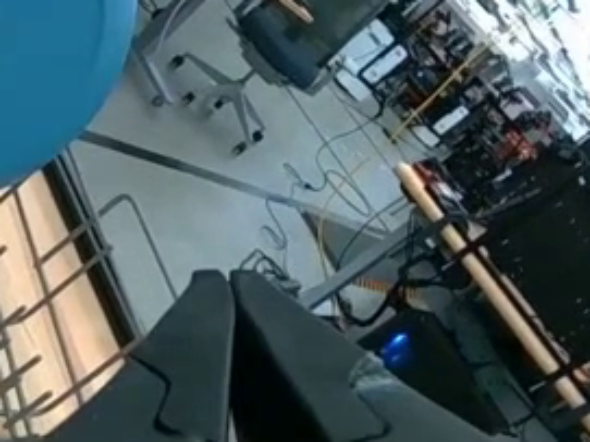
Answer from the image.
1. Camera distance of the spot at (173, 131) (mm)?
I'd estimate 3078 millimeters.
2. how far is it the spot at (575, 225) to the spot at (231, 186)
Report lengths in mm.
The distance is about 1475 millimeters.
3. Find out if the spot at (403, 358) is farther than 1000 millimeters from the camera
yes
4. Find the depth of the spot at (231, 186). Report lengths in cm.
About 325.2 centimeters from the camera.
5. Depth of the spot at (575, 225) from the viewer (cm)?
I'd estimate 228.6 centimeters.
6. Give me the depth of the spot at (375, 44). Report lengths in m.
5.084 meters, roughly.
